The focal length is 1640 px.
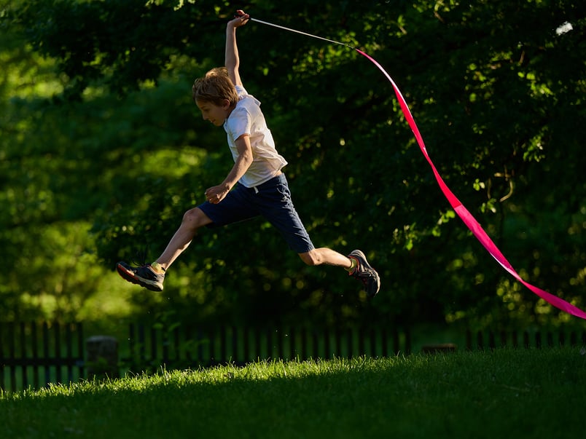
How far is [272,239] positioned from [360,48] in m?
2.66

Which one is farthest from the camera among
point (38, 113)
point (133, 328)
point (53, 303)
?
point (53, 303)

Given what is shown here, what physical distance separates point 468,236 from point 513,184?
316 centimetres

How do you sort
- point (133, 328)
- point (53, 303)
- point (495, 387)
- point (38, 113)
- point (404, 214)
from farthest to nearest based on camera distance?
1. point (53, 303)
2. point (38, 113)
3. point (133, 328)
4. point (404, 214)
5. point (495, 387)

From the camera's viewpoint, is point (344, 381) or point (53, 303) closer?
point (344, 381)

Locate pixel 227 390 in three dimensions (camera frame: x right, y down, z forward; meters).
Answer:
(-0.46, 1.21, 11.61)

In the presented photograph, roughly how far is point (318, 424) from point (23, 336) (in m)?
12.9

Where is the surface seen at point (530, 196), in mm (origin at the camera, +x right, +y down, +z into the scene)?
(3484, -332, 24092)

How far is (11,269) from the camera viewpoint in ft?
145

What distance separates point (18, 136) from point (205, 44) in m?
19.5

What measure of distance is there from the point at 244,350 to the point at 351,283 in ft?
10.2

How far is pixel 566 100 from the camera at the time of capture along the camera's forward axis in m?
17.4

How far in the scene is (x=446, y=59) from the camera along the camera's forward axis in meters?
18.5

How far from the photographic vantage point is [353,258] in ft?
48.8

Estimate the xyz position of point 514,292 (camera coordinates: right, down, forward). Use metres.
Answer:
(3.38, 1.11, 24.97)

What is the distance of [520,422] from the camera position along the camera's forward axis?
9636 mm

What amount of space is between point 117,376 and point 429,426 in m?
11.2

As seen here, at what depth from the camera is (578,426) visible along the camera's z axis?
952 centimetres

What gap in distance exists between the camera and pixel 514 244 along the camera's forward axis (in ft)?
113

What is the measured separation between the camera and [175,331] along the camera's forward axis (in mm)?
20859

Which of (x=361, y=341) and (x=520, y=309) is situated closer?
(x=361, y=341)

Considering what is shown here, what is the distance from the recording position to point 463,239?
19669 millimetres
